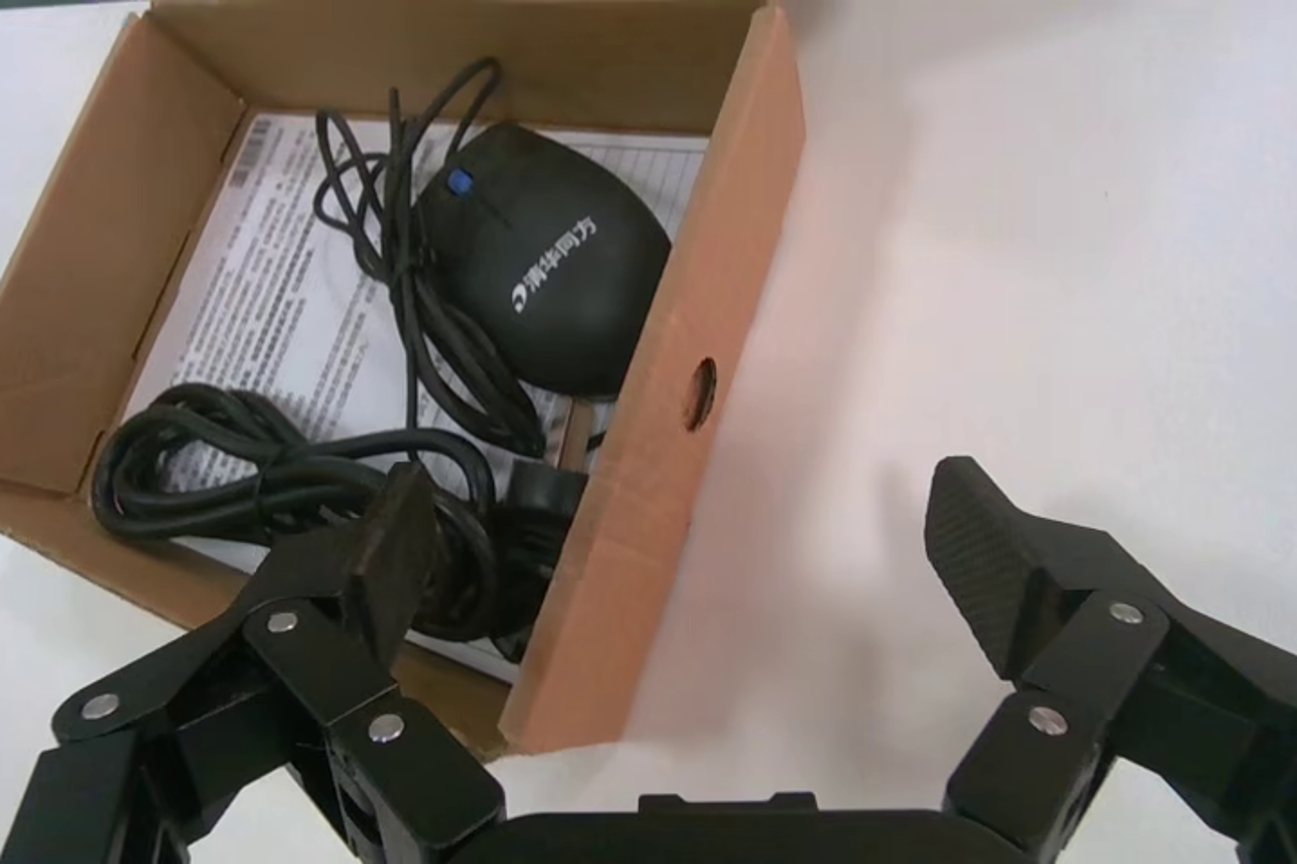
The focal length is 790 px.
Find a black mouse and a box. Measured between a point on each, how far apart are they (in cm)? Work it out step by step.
Black mouse: pixel (545, 237), depth: about 18.7 cm
Box: pixel (673, 65), depth: about 19.5 cm
Gap across the image: about 5.5 cm
Depth gap = 19.5 - 18.7 = 0.8 cm
Distance = sqrt(gap across the image^2 + depth gap^2) = sqrt(5.5^2 + 0.8^2) = 5.6 cm
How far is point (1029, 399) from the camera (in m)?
0.18
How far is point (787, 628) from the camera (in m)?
0.19
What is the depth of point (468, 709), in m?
0.18
